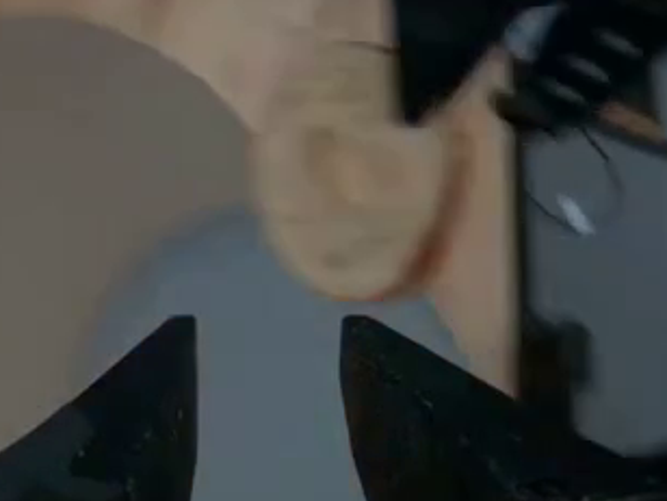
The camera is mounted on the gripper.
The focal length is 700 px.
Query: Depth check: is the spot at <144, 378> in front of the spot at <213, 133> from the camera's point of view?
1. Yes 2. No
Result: 1.
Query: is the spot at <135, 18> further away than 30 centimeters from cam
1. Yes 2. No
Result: 1.
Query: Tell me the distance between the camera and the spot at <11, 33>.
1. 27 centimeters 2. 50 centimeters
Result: 2.
